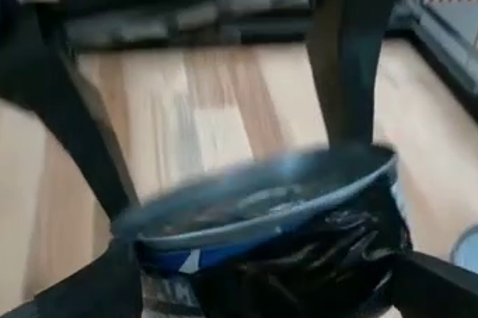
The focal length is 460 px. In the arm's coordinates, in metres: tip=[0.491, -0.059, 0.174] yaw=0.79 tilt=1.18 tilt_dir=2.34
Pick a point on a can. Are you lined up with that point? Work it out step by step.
Can: at (267, 243)
Spot straight below the gripper: (275, 261)
Offset right in the picture ≈ -0.004 m
Offset up in the picture ≈ -0.005 m (as if seen from straight overhead; perspective puts the point's pixel above the landing spot)
Picture right, in the arm's axes = (cos(yaw), sin(yaw)) = (cos(0.79), sin(0.79)) = (0.704, 0.710)
Picture up, in the arm's axes = (-sin(yaw), cos(yaw)) = (-0.710, 0.704)
Move = offset right × picture right + offset up × picture up = -0.004 × (0.704, 0.710) + (-0.005) × (-0.710, 0.704) = (0.001, -0.006) m
Target = tip + move = (0.491, -0.059) + (0.001, -0.006) = (0.492, -0.065) m
Distance to move = √(0.001² + (-0.006)²) = 0.006 m
Lined up (within 0.02 m)? 0.006 < 0.02, so yes
